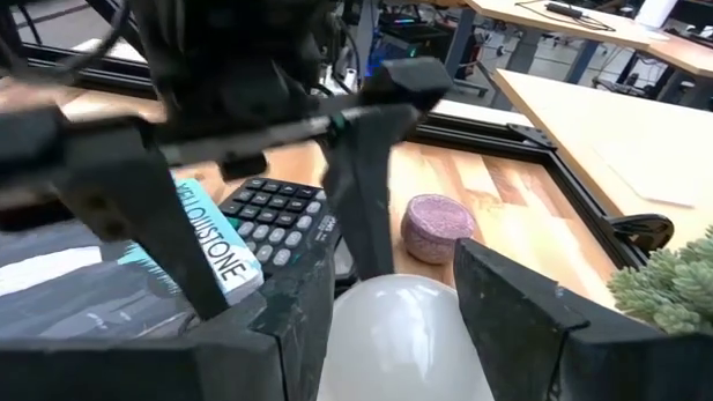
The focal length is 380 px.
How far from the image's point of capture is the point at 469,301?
0.094m

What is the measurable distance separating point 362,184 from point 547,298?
0.295 feet

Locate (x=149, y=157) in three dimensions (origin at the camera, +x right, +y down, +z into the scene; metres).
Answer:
(-0.061, -0.013, 0.110)

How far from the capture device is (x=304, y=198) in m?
0.279

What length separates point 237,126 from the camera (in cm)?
12.6

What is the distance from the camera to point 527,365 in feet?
0.226

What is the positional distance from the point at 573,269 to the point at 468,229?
0.107 meters

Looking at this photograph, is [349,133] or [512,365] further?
[349,133]

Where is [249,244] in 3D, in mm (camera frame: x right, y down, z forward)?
(-67, 27, 235)

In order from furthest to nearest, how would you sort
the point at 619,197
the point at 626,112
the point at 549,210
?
the point at 626,112 > the point at 619,197 > the point at 549,210

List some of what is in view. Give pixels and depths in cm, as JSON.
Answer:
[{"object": "calculator", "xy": [280, 213], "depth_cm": 26.3}]

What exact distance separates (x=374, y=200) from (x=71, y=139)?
0.330ft

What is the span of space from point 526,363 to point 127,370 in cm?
6.5

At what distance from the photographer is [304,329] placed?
0.072 meters

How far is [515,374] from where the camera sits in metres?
0.073

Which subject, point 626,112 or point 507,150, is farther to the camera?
point 626,112

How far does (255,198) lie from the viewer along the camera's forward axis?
27.1 centimetres

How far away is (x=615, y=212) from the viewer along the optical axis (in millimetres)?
390
